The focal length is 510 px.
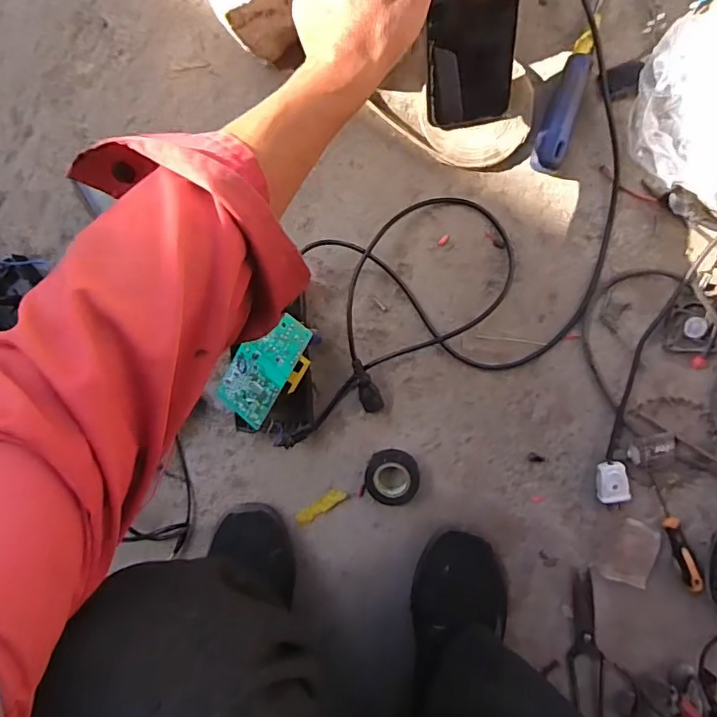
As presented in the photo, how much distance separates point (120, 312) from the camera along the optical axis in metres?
0.247

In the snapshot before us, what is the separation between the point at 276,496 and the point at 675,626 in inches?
18.63

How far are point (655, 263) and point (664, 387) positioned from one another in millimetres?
133

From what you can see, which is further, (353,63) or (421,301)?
(421,301)

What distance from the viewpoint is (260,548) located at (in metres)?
0.570

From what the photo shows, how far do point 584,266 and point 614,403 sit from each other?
152mm

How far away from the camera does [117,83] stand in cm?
55.6

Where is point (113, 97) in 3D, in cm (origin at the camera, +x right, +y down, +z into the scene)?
(-26.8, -28.5, 56.2)

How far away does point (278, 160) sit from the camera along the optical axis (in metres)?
0.310

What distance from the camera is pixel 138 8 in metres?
0.538

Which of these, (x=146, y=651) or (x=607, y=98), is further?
(x=607, y=98)

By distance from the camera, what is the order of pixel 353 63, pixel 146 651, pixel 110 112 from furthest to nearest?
1. pixel 110 112
2. pixel 353 63
3. pixel 146 651

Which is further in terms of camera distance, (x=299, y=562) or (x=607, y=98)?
(x=299, y=562)

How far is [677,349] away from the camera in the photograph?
0.546 m

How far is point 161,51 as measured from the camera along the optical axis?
54.3cm

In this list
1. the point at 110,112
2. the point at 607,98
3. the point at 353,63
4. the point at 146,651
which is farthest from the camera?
the point at 110,112

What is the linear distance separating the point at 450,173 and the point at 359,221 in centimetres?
10.6

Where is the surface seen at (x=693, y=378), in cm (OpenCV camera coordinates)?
(36.0, 2.2, 55.3)

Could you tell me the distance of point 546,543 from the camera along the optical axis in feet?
1.924

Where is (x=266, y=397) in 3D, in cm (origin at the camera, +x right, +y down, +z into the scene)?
(-9.6, 4.1, 53.9)

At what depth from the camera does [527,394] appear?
56.8 centimetres

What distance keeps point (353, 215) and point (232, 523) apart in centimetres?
36.6

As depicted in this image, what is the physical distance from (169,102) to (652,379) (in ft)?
1.970
